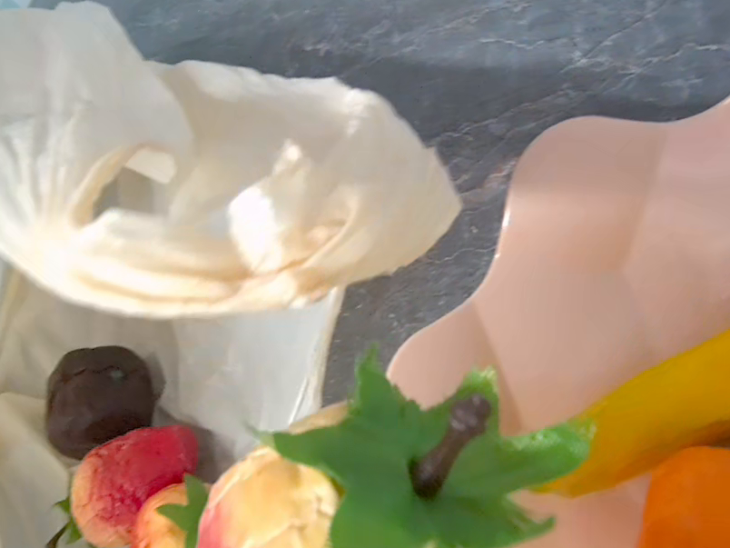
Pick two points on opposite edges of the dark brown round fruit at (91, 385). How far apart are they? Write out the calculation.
Actual span ≈ 5.4 cm
Edge pixels: (74, 350), (117, 436)
Span in pixels = √((117 - 74)² + (436 - 350)²) = 96 px
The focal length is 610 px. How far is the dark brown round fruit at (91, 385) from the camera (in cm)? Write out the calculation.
Depth = focal length · actual span / span in pixels = 610 · 5.4 / 96 = 34.3 cm
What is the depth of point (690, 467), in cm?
18.5
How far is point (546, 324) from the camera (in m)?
0.236
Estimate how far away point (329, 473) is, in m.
0.081
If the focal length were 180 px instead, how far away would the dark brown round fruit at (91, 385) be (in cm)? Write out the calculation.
Depth = focal length · actual span / span in pixels = 180 · 5.4 / 96 = 10.1 cm
